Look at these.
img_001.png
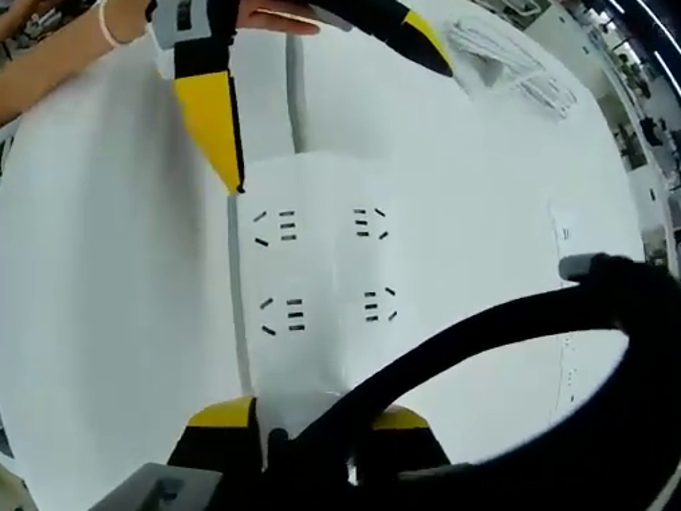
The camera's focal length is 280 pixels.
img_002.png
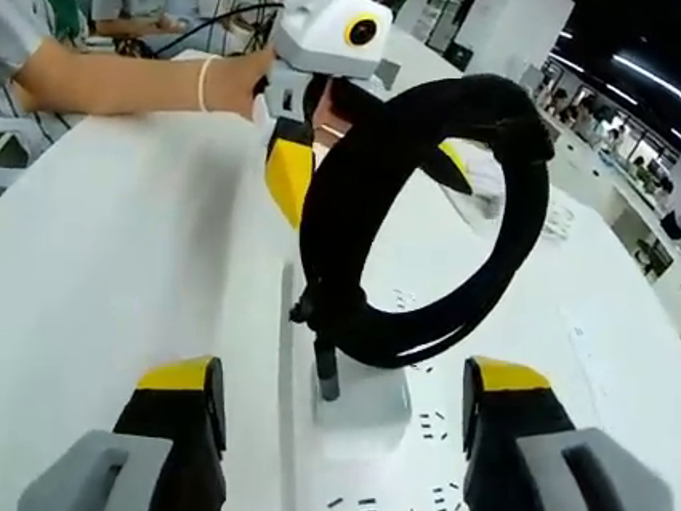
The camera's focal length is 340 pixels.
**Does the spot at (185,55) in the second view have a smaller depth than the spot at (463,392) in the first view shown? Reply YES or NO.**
NO.

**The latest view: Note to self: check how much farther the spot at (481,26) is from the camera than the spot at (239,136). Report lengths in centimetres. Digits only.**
321.8

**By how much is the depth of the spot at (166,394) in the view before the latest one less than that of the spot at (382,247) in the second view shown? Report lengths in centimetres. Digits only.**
17.3

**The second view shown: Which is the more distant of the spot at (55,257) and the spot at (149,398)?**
spot at (55,257)

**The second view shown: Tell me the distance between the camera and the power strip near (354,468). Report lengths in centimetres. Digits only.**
16.3

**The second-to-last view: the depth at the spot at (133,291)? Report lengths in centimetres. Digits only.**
14.0

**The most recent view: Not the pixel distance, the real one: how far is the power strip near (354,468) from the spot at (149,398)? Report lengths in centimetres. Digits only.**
13.1

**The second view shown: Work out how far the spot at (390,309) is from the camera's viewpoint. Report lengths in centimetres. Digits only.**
22.2

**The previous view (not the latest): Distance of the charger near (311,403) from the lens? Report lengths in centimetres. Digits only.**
13.1

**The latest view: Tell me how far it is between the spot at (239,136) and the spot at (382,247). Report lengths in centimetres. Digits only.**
19.9

